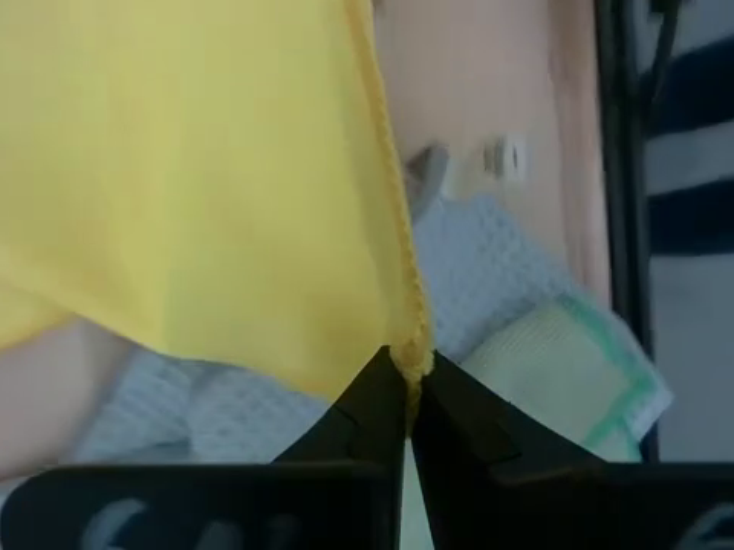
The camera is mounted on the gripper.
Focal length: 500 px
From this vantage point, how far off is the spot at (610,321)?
20.9 cm
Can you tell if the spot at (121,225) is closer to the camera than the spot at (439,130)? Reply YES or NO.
YES
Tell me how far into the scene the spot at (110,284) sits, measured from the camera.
18.1 cm
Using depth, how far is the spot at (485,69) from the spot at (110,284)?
17.9 cm
